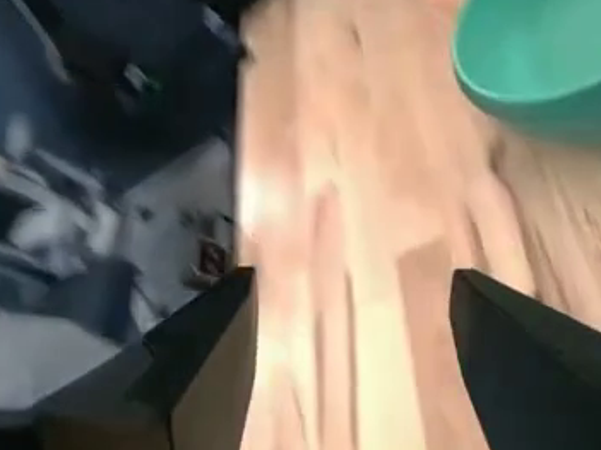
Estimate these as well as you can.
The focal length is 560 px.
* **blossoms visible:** No.
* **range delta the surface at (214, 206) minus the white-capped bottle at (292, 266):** Not in view.
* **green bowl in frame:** Yes.
